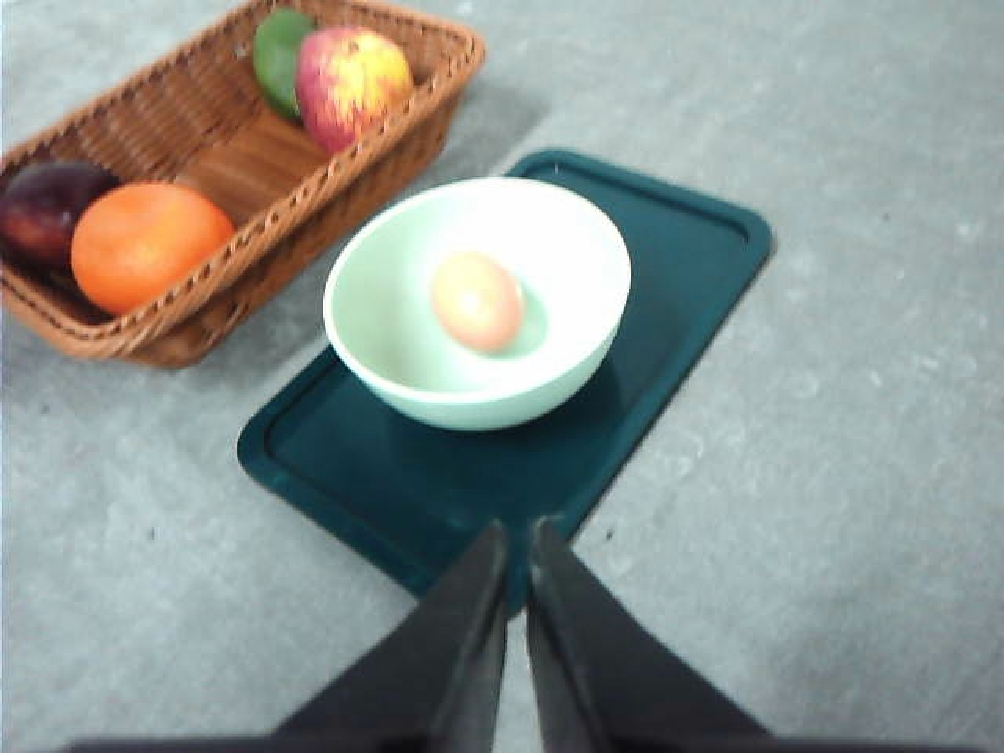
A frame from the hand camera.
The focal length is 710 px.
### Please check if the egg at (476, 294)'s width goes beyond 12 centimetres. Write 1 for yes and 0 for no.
0

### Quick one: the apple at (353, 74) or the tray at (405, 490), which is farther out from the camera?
I'd go with the apple.

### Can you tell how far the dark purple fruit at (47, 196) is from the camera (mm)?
Somewhere near 368 millimetres.

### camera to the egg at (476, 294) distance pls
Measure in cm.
Maybe 33.2 centimetres.

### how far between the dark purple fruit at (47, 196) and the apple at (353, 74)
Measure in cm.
17.2 centimetres

